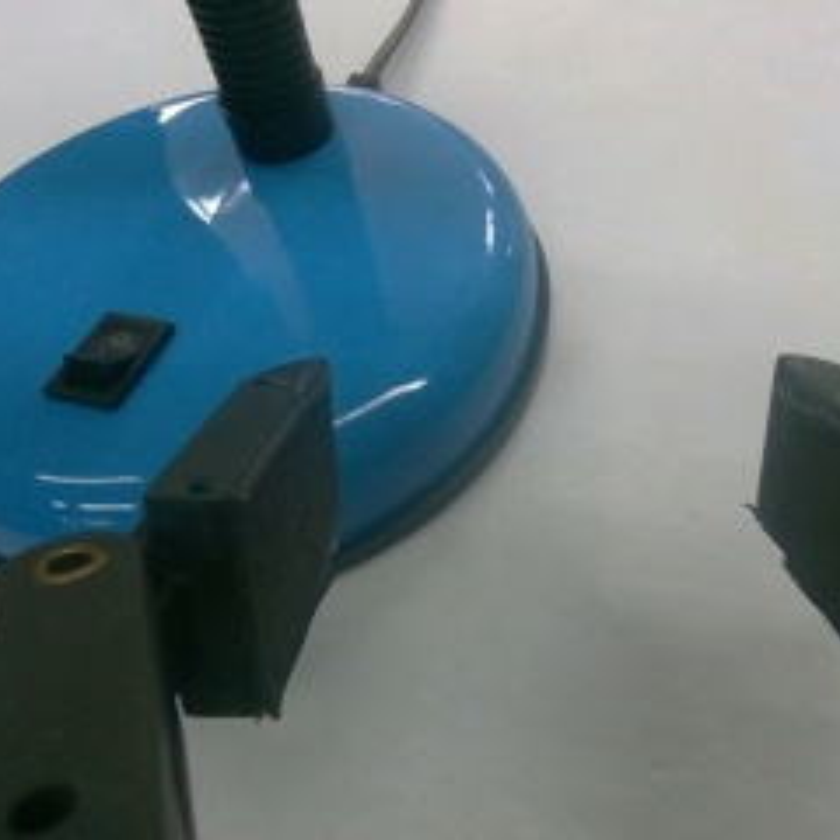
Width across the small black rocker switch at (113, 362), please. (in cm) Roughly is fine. Close to 2 cm.
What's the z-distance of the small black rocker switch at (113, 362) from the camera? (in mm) The depth is 135 mm.
